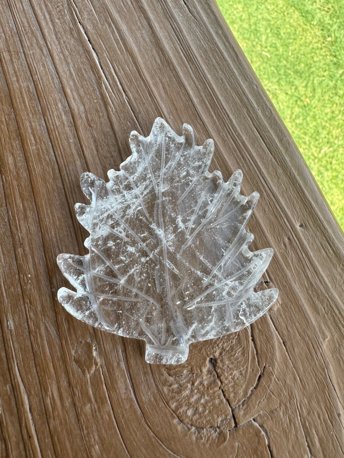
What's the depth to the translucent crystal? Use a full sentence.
The scene depth at the translucent crystal is 130 mm.

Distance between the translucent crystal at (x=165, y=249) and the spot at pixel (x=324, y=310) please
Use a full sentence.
The estimated distance from the spot at pixel (x=324, y=310) to the translucent crystal at (x=165, y=249) is 47 mm.

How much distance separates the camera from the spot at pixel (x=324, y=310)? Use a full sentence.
Along the camera's viewing axis, the spot at pixel (x=324, y=310) is 136 mm out.

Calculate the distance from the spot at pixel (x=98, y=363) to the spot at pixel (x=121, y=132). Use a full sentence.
Taking depth into account, the spot at pixel (x=98, y=363) and the spot at pixel (x=121, y=132) are 65 mm apart.

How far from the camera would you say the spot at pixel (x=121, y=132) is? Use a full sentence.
In camera coordinates, the spot at pixel (x=121, y=132) has a depth of 143 mm.

